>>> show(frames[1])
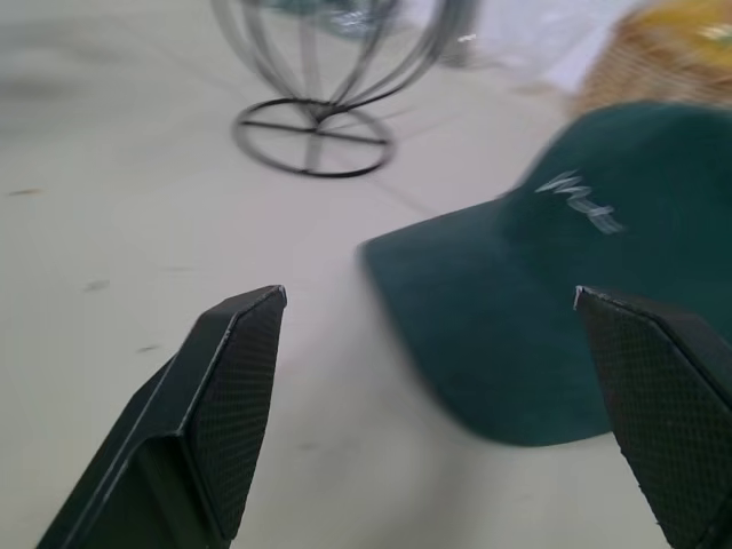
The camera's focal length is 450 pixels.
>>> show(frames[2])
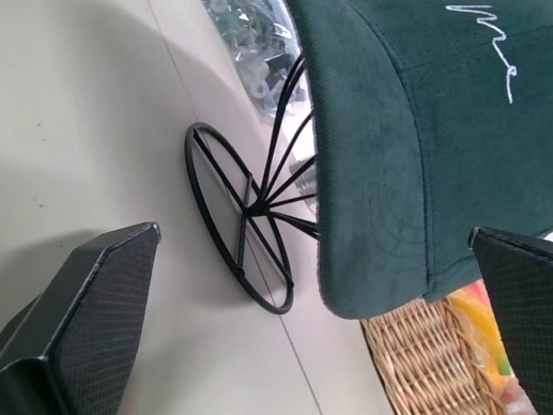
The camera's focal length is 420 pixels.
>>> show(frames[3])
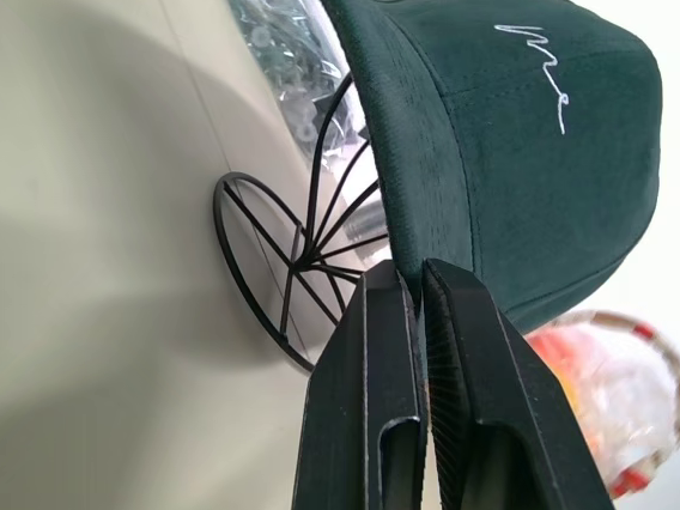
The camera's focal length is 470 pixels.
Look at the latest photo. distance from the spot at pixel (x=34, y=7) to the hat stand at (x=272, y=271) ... 16.7 cm
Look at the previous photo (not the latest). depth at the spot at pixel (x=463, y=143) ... 19.0 cm
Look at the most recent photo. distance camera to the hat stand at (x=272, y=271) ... 28.1 cm
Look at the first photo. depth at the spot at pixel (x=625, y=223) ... 21.8 cm
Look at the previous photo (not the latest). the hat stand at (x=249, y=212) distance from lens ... 27.0 cm
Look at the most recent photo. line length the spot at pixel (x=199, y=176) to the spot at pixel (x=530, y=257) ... 17.0 cm
